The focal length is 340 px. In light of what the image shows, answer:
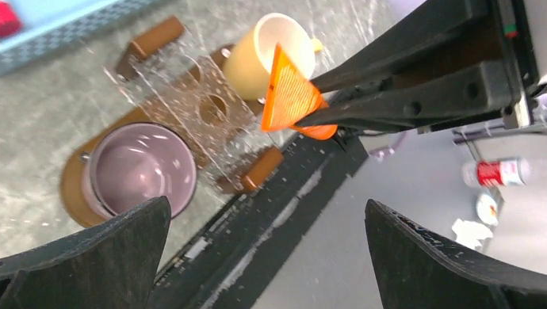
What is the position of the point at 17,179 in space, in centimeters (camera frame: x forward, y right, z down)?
(32.9, -24.6, 2.4)

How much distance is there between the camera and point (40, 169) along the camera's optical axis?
34.1 cm

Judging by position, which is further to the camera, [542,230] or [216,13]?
[542,230]

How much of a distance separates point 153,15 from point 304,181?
309mm

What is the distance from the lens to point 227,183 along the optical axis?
386mm

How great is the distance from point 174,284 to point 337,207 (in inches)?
11.31

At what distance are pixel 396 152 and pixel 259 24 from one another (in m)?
0.44

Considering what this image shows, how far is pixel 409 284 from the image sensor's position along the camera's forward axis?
96 millimetres

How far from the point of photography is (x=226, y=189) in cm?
40.5

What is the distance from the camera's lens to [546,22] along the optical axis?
144 millimetres

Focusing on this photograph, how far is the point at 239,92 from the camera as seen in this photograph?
0.43 metres

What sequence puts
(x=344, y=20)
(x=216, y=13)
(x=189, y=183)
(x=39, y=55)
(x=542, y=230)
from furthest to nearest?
(x=542, y=230), (x=344, y=20), (x=216, y=13), (x=39, y=55), (x=189, y=183)

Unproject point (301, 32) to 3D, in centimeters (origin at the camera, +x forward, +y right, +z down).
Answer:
(40.0, 3.3, -14.1)

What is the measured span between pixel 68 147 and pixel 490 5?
1.238 feet

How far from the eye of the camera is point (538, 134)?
2.540 feet

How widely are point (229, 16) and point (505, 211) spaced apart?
107.8 cm

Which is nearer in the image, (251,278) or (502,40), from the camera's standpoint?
(502,40)

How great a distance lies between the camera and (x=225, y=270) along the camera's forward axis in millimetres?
434

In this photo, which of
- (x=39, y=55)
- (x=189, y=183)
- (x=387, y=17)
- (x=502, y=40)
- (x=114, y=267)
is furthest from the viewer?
(x=387, y=17)

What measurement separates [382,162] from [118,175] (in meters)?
0.48

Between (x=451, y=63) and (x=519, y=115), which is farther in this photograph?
(x=451, y=63)

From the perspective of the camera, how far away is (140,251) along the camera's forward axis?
120mm

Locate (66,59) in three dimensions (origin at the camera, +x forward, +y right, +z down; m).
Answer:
(0.371, -0.221, -0.101)
